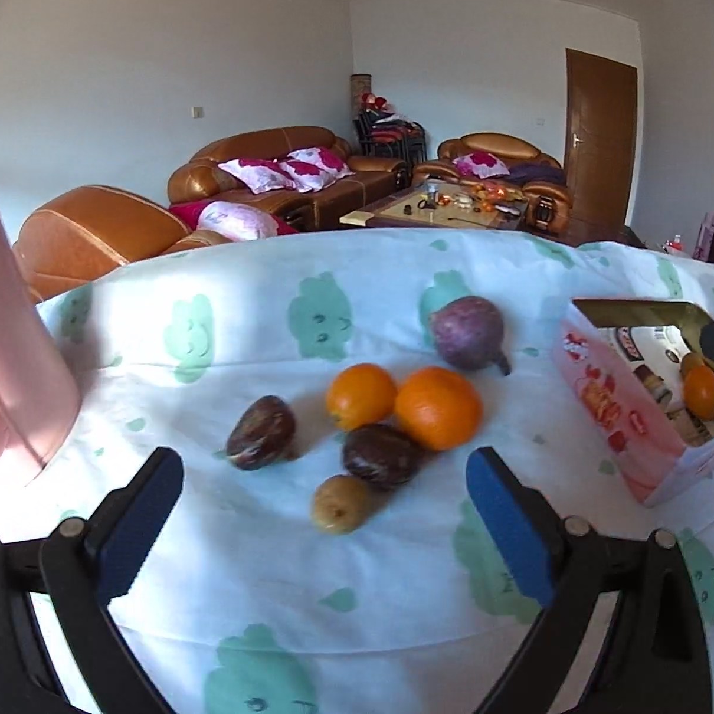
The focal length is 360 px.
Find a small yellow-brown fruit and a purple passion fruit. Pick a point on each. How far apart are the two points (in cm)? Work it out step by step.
Small yellow-brown fruit: at (340, 503), depth ≈ 14.1 cm
Purple passion fruit: at (468, 332), depth ≈ 20.8 cm
Gap across the image ≈ 11.1 cm
Depth gap = 20.8 - 14.1 = 6.7 cm
Total distance = sqrt(gap across the image^2 + depth gap^2) = sqrt(11.1^2 + 6.7^2) = 13.0 cm
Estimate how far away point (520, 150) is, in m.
2.919
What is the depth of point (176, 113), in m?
2.026
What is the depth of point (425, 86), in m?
3.292
